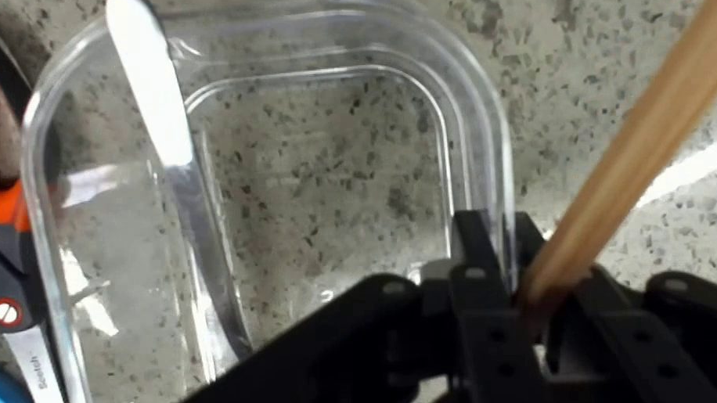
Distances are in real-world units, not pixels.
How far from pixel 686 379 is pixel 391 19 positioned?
0.470 ft

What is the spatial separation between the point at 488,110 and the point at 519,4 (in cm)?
3.8

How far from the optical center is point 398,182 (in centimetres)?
20.6

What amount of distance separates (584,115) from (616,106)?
0.011 metres

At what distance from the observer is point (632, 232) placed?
20.0cm

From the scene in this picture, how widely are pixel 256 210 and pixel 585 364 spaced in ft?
0.452

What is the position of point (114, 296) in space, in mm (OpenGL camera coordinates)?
(-93, -36, -226)

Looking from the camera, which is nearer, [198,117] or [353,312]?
[353,312]

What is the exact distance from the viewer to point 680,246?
199 millimetres

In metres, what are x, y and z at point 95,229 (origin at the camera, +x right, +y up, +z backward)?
(-0.098, -0.011, -0.221)

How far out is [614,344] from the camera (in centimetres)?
9.4

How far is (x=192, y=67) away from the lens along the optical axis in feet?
0.672

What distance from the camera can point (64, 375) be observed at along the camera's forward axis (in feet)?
0.703

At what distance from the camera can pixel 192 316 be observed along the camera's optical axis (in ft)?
0.737

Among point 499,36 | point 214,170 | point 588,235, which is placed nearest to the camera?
point 588,235

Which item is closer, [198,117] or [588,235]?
[588,235]

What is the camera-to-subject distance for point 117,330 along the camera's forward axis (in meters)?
0.229
